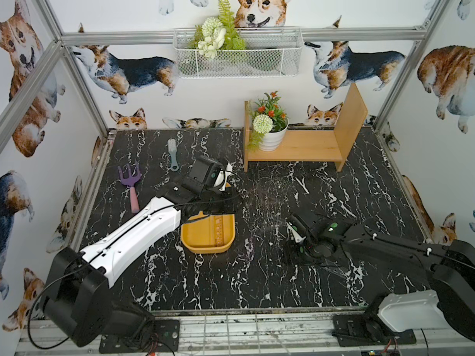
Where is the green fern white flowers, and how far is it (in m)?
(215, 34), 0.803 m
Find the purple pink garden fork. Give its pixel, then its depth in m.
(131, 178), 1.081 m
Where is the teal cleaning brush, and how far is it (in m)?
(172, 144), 1.179 m
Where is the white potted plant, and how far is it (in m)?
(272, 140), 0.988 m
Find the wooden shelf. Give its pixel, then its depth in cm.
(298, 145), 107.9 cm
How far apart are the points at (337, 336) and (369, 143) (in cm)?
74.0
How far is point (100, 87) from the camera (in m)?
1.101
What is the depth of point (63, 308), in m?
0.433
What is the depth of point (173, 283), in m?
0.842
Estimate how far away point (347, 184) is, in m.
1.060
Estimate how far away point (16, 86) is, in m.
0.758
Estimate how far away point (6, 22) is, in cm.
72.7
